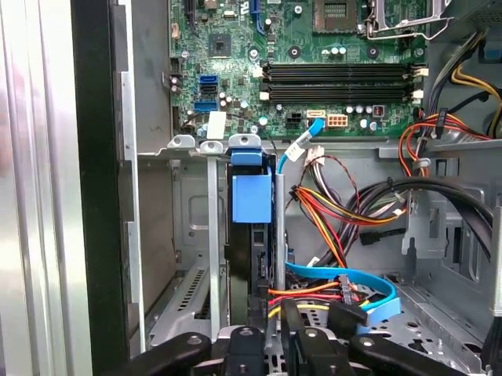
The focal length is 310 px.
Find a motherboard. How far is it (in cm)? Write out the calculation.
Position in the image: (279, 64)
Endpoints: (169, 68), (426, 68)
Size in pixels = 426 - 169 = 257 px
Real size ~ 23.4 cm
Distance from the camera = focal length * real size / size in pixels = 310 * 23.4 / 257 = 28.2 cm
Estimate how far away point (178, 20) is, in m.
0.292
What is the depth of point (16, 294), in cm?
34.1
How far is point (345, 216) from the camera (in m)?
0.249
